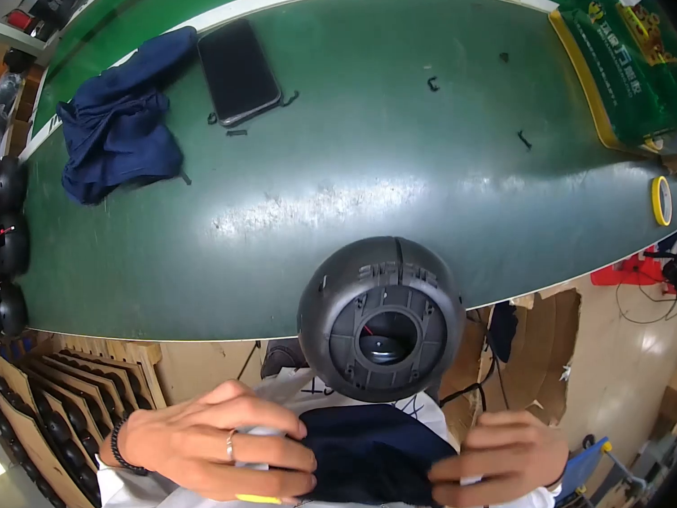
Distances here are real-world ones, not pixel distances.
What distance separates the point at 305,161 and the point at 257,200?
61 millimetres

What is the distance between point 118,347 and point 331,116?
1.557 m

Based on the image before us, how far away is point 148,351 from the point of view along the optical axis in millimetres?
1058

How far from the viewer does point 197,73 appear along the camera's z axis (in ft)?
0.790

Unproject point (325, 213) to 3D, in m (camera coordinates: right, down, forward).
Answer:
(-0.012, -0.037, 0.256)

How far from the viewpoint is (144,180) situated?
26.3 centimetres

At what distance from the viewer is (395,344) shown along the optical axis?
0.211 m

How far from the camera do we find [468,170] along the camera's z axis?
245 mm

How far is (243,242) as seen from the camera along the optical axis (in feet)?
0.864

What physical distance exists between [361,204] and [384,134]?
0.073m

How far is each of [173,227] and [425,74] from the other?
1.060ft

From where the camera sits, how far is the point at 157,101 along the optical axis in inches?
9.48

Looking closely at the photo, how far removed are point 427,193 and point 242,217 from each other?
182mm

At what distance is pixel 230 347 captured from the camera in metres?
1.113

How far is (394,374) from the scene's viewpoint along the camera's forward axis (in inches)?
6.96

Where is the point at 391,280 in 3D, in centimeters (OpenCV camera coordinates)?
(3.3, 1.6, 16.8)

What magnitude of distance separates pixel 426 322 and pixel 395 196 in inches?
4.94

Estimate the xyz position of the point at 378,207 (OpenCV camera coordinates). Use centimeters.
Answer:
(3.7, -4.3, 25.3)
